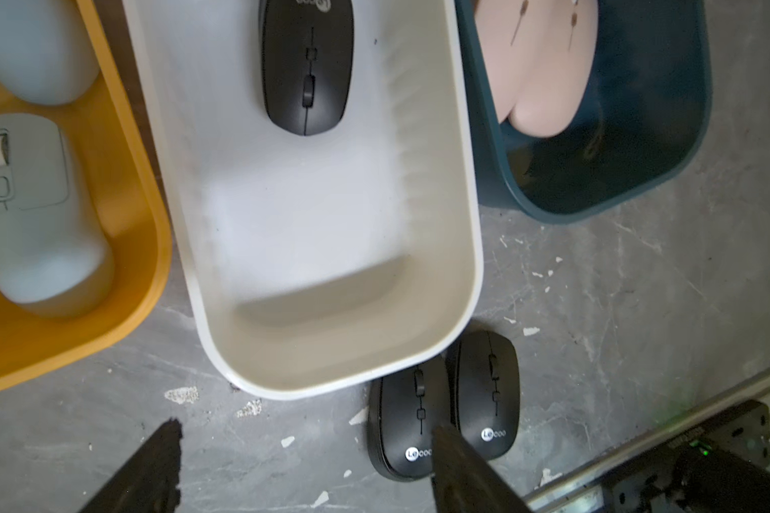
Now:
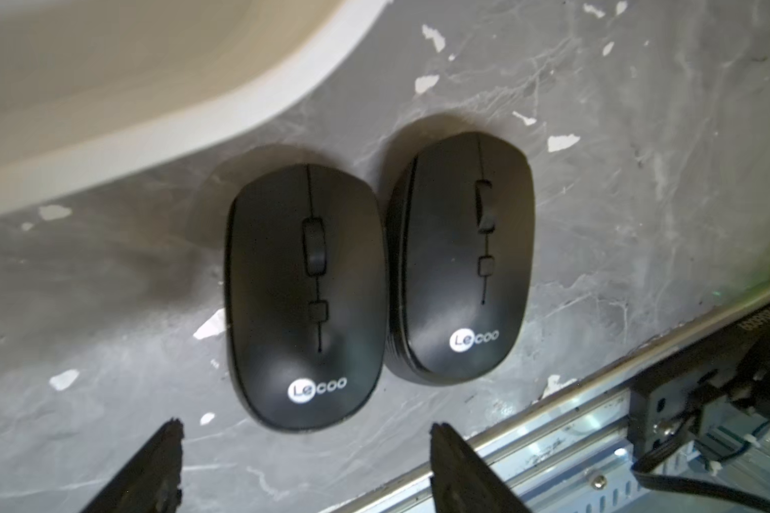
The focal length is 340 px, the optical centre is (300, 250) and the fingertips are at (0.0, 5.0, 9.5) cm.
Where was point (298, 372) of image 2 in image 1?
[411, 443]
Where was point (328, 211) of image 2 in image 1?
[424, 367]
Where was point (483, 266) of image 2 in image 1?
[495, 396]
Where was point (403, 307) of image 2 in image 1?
[457, 414]
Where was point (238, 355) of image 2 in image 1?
[384, 432]
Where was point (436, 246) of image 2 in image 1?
[472, 385]
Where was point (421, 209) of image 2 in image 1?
[464, 366]
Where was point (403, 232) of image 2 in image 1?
[456, 376]
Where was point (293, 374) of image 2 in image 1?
[408, 443]
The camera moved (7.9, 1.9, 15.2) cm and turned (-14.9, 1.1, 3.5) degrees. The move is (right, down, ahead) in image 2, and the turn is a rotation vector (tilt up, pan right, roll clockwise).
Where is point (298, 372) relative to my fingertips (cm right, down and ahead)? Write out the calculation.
In image 1: (411, 443)
Lens distortion: small
Without the rotation = (411, 443) rotated by (14.9, -1.1, -3.5) degrees = (401, 332)
Parallax in x = 401 − 298 = 103 px
Pixels from centre = 401 − 300 = 101 px
Depth = (focal length × move right − pixels from centre × move ahead) ÷ parallax = (340 × 7.9 − 101 × 15.2) ÷ 103 = (2686 − 1535.2) ÷ 103 = 1150.8 ÷ 103 = 11.2 cm
Right of the camera ≈ -0.1 cm
Down from the camera ≈ 3.7 cm
Offset = (right, down, depth) − fingertips = (-0.1, 3.7, 11.2) − (0.0, 5.0, 9.5) = (-0.1, -1.3, 1.7) cm
Would the fingertips close on that exact spot? no
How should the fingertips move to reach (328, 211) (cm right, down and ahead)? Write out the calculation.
In image 1: (424, 367)
Lens distortion: small
Without the rotation = (424, 367) rotated by (14.9, -1.1, -3.5) degrees = (415, 267)
Parallax in x = 415 − 328 = 87 px
Pixels from centre = 415 − 300 = 115 px
Depth = (focal length × move right − pixels from centre × move ahead) ÷ parallax = (340 × 7.9 − 115 × 15.2) ÷ 87 = (2686 − 1748) ÷ 87 = 938 ÷ 87 = 10.8 cm
Right of the camera = (x − centre x) × depth ÷ focal length = (328 − 300) × 10.8 ÷ 340 = 0.9 cm
Down from the camera = (y − centre y) × depth ÷ focal length = (211 − 250) × 10.8 ÷ 340 = -1.2 cm
Offset = (right, down, depth) − fingertips = (0.9, -1.2, 10.8) − (0.0, 5.0, 9.5) = (0.9, -6.2, 1.3) cm
Would the fingertips close on that exact spot? no
